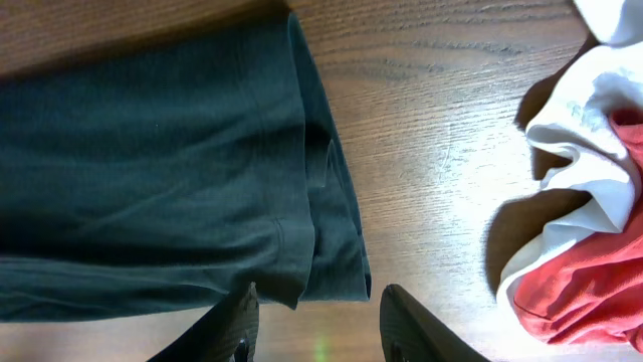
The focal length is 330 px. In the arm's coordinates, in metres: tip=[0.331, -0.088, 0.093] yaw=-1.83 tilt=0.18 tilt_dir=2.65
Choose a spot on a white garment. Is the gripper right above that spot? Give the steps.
White garment: at (599, 86)
Where the gripper would land: (327, 139)
Gap right in the image ≈ 0.126 m
Gap up in the image ≈ 0.033 m
Image right, in the arm's axes = (cos(yaw), sin(yaw)) = (cos(-1.83), sin(-1.83)) = (-0.256, -0.967)
Image up, in the arm's axes = (-sin(yaw), cos(yaw)) = (0.967, -0.256)
Move = gap right × image right + gap up × image up = 0.126 × (-0.256, -0.967) + 0.033 × (0.967, -0.256) = (0.000, -0.130) m
Target = tip + move = (0.331, -0.088) + (0.000, -0.130) = (0.331, -0.218) m
Length of the move = √(0.000² + (-0.130)²) = 0.130 m
Lined up (within 0.02 m)? 0.130 ≥ 0.02, so no
